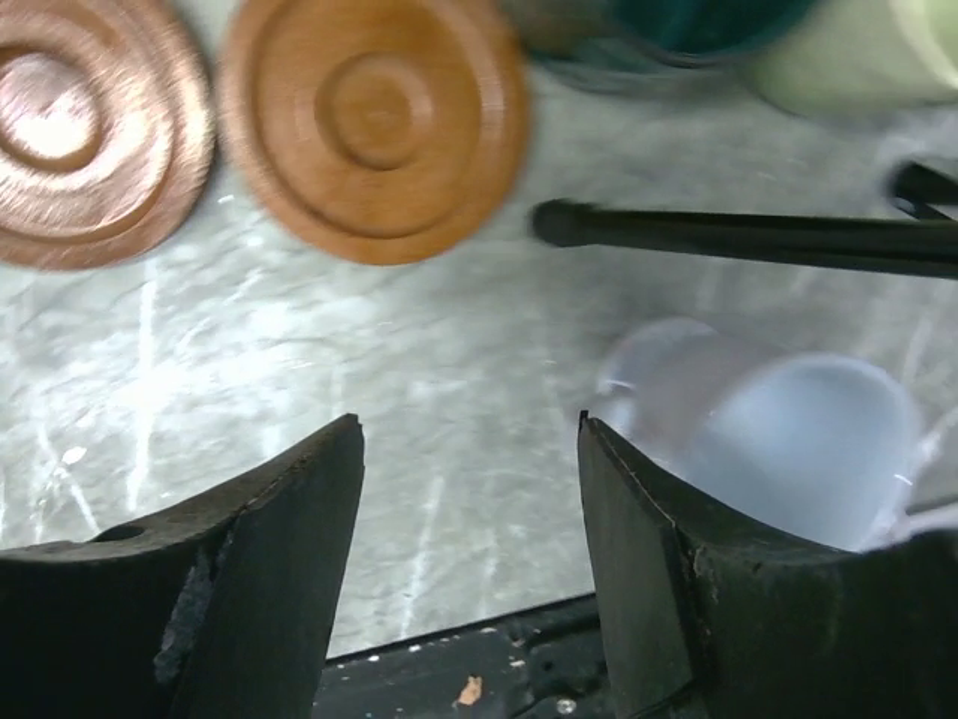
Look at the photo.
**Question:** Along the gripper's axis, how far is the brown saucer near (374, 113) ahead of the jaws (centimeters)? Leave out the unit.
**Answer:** 12.1

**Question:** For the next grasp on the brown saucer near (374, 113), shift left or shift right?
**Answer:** left

